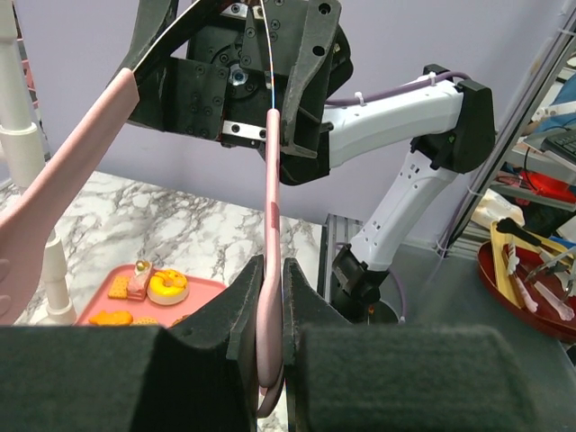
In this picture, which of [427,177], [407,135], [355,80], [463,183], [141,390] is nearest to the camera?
[141,390]

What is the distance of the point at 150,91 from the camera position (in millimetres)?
226

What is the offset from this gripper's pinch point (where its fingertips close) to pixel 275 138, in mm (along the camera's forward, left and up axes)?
(12, 0, 56)

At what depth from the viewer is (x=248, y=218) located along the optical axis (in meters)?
0.86

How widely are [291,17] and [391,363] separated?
0.820ft

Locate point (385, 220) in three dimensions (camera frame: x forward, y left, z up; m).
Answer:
(0.532, -0.143, -0.001)

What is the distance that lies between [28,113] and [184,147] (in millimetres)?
506

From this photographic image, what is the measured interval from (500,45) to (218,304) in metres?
0.77

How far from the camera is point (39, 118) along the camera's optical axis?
86.2cm

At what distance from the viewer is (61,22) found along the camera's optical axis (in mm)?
723

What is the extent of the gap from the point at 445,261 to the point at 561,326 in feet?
0.86

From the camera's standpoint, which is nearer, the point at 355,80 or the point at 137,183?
the point at 355,80

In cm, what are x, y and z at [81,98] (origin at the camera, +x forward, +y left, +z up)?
(81.6, 49.0, 28.5)

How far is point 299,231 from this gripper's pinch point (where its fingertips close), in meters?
0.71

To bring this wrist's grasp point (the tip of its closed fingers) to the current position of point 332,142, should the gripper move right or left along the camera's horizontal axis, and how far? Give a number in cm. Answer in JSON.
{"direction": "right", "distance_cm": 5.2}

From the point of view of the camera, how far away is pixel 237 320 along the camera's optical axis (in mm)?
83

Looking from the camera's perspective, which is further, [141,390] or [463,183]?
[463,183]

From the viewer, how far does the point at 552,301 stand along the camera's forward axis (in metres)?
0.77

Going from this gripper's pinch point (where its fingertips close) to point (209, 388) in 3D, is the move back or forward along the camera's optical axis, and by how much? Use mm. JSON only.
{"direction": "back", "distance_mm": 96}

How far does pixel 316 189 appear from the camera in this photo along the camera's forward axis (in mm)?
890

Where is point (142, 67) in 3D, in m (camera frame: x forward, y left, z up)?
(0.201, 0.085, 0.088)

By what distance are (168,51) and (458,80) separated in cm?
35.3

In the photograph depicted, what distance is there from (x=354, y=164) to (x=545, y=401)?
0.58m

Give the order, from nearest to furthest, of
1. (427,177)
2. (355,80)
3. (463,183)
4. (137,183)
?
(427,177), (355,80), (463,183), (137,183)

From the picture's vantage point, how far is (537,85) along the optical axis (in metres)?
0.65

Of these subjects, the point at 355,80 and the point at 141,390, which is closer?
the point at 141,390

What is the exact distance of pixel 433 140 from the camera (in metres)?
0.45
